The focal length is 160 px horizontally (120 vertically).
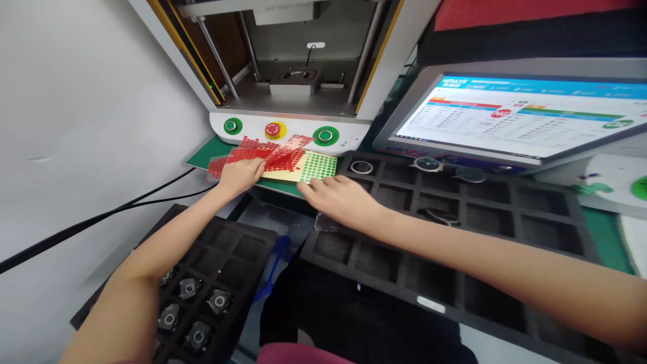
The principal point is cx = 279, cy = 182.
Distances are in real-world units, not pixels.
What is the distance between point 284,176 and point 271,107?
0.805 ft

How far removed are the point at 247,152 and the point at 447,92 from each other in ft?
1.245

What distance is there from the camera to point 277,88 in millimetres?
405

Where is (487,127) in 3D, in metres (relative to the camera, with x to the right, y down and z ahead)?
(0.326, -0.114, 0.253)

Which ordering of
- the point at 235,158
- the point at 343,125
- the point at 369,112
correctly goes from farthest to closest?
the point at 235,158
the point at 343,125
the point at 369,112

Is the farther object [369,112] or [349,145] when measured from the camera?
[349,145]

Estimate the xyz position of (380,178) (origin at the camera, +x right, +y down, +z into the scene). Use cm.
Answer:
(20.3, -0.9, 32.1)

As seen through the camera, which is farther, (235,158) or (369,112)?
(235,158)

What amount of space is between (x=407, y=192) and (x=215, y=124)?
1.672 ft

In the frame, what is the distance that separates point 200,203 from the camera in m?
0.290

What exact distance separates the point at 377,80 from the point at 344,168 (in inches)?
7.85

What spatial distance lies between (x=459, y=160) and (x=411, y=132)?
0.125 m

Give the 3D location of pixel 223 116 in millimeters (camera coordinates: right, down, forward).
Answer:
(-149, -236, 439)

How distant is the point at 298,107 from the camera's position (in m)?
0.410

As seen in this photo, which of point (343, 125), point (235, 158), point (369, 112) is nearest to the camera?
point (369, 112)

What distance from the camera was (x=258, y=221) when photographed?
1.029 meters

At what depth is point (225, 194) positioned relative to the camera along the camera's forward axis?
0.990 feet

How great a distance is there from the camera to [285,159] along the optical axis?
385mm

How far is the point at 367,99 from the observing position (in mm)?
286

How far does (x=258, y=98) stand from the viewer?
0.447m

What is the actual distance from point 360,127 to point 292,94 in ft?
0.669

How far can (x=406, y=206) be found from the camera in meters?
0.298
